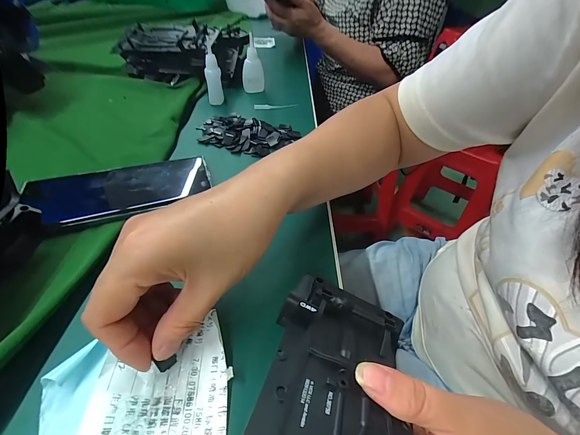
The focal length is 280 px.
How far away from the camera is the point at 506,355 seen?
21.9 centimetres

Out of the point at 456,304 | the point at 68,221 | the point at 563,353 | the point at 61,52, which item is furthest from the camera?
the point at 61,52

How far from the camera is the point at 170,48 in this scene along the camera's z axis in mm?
454

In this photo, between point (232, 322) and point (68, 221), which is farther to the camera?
point (68, 221)

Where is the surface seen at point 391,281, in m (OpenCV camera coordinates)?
(0.132, 0.083, 0.371)

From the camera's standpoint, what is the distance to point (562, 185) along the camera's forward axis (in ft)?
0.58

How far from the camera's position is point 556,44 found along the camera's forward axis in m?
0.17

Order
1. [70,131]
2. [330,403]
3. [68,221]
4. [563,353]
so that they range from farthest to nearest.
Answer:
1. [70,131]
2. [68,221]
3. [563,353]
4. [330,403]

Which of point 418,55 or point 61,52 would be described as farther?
point 418,55

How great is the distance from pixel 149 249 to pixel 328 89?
2.669 ft

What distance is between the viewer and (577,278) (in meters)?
0.17

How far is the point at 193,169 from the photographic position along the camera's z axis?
10.84 inches

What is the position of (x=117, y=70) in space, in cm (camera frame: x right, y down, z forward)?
(-29.5, -25.1, 48.7)

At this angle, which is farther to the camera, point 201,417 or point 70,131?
point 70,131

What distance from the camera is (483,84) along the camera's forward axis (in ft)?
0.65

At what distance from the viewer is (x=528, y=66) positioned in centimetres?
17.8

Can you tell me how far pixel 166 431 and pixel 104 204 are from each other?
0.595 feet

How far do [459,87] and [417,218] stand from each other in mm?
1017

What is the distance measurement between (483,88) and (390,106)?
0.09 m

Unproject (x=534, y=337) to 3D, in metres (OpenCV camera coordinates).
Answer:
(0.162, 0.079, 0.188)

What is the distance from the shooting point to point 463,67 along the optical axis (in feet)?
0.66
